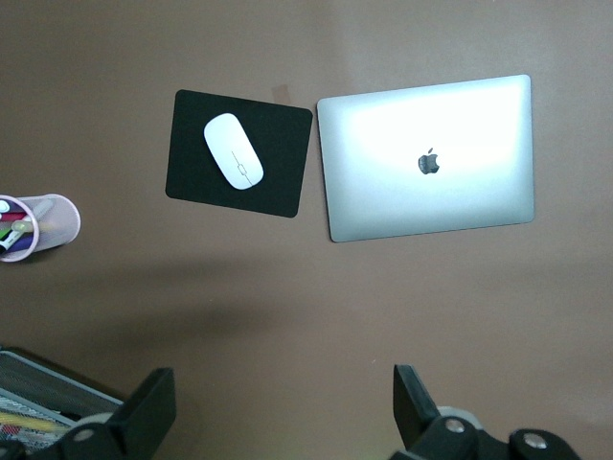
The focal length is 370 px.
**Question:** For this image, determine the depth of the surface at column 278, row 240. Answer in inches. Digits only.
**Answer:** 22.5

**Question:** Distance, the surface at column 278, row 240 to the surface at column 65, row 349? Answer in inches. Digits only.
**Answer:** 16.0

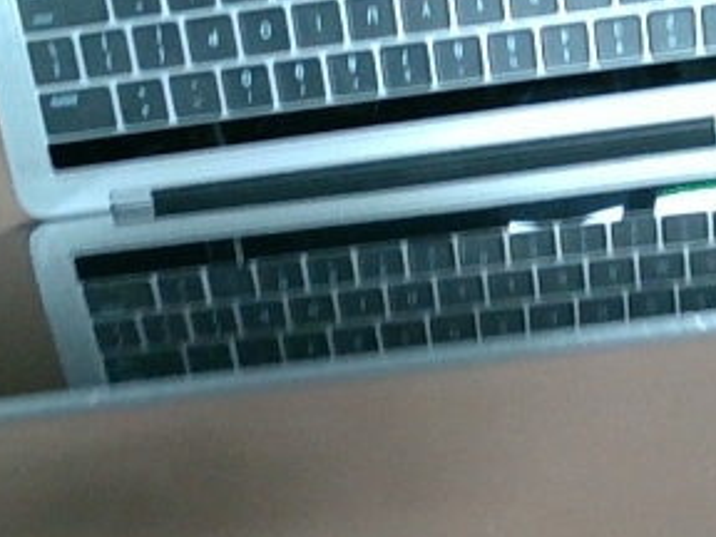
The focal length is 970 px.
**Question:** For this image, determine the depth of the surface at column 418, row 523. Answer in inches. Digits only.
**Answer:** 15.2

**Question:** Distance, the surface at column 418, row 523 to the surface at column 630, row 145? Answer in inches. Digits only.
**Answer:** 6.7

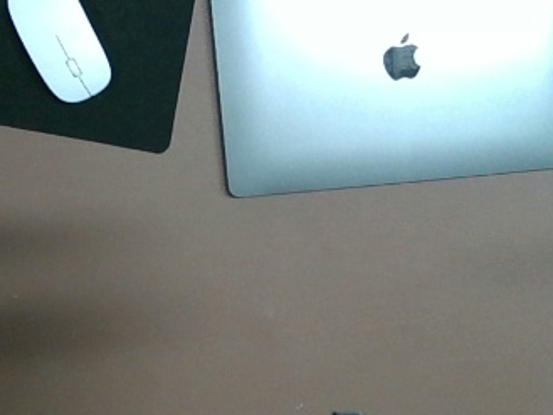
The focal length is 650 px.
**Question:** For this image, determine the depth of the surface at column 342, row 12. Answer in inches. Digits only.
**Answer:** 21.4

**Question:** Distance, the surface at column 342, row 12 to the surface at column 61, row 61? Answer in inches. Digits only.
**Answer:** 9.2

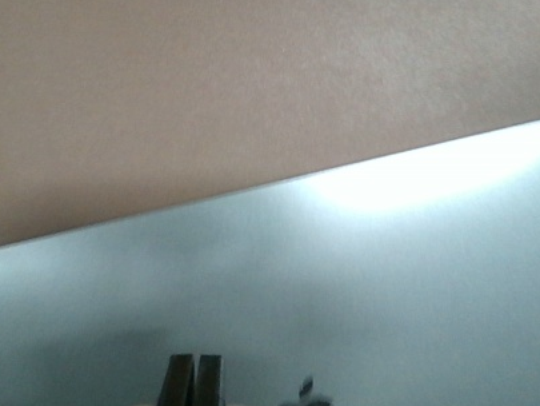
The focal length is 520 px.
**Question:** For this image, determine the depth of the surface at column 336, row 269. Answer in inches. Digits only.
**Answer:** 9.0

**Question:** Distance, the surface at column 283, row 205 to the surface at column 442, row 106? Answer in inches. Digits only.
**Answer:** 3.2

